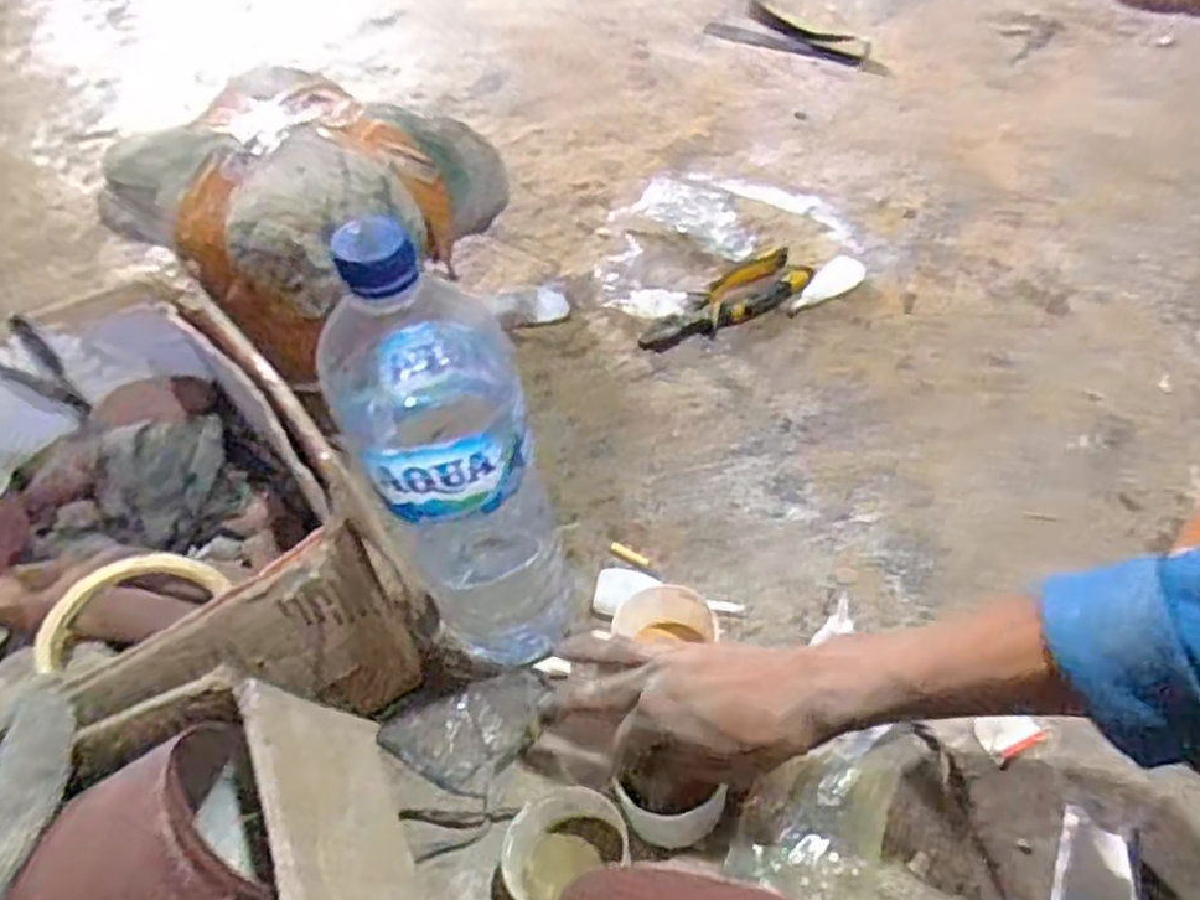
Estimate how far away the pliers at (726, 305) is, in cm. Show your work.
Edge pixels: (637, 343), (809, 266)
Physical span parallel to the image plane ≈ 16.5 cm
Apparent span = √((809 - 637)² + (343 - 266)²) = 188 px
Focal length ≈ 870 px
Distance from the camera = focal length × physical span / apparent span = 870 × 16.5 / 188 = 76.4 cm
